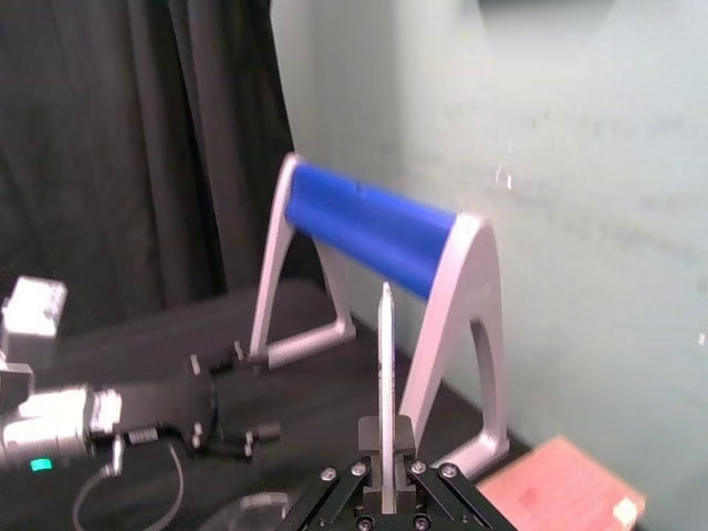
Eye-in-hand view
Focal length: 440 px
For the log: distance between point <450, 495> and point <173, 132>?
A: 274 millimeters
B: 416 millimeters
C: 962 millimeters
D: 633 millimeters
C
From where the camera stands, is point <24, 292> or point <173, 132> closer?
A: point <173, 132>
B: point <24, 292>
B
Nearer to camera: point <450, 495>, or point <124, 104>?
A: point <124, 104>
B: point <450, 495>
B
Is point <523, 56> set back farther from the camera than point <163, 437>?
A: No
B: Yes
B
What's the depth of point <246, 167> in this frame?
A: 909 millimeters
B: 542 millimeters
A
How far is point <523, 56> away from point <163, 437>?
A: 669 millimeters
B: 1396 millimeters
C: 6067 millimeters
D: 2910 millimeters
A
